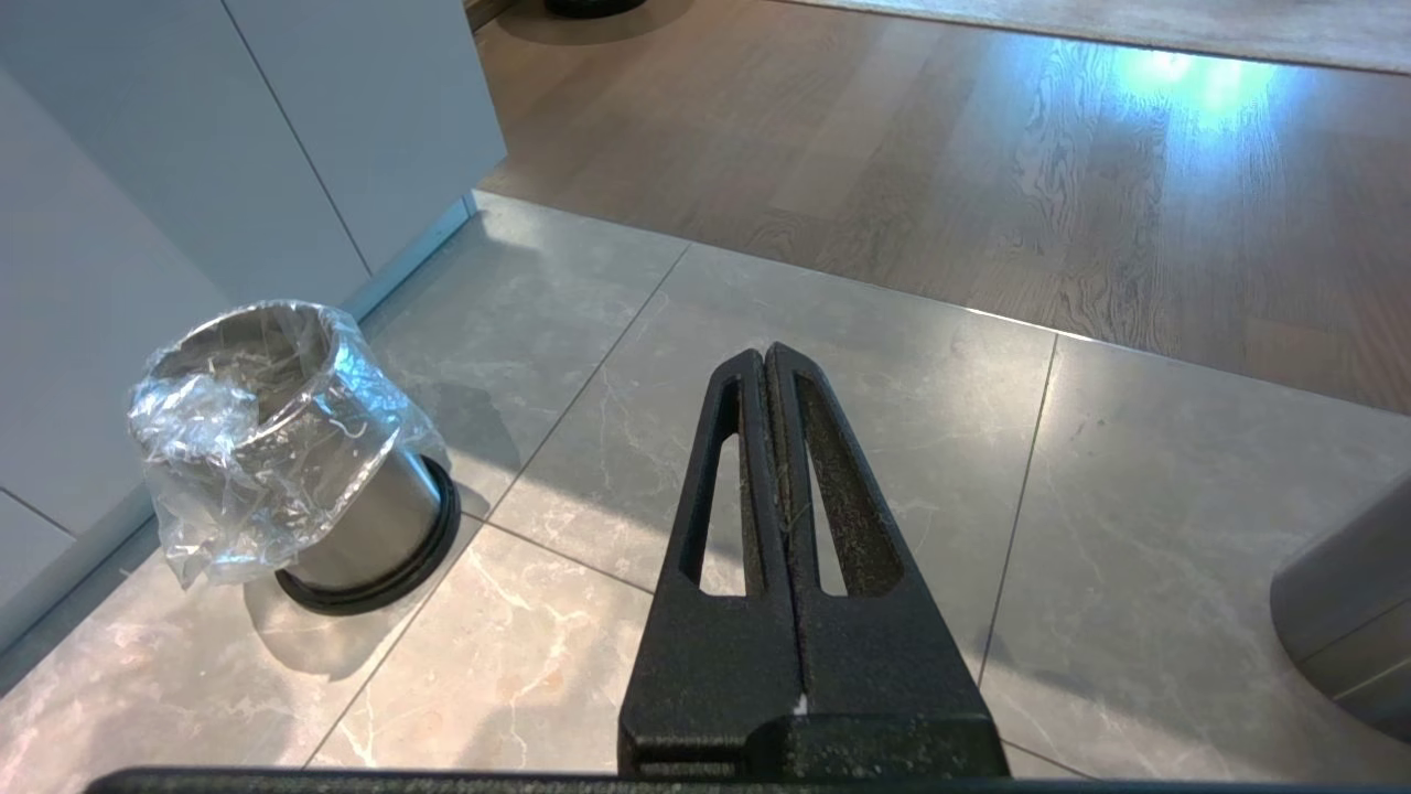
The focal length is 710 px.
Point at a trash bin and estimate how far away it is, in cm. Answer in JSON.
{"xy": [301, 486], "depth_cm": 63.9}
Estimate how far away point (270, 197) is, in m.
0.859
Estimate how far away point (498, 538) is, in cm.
86.1
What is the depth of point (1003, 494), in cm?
84.6
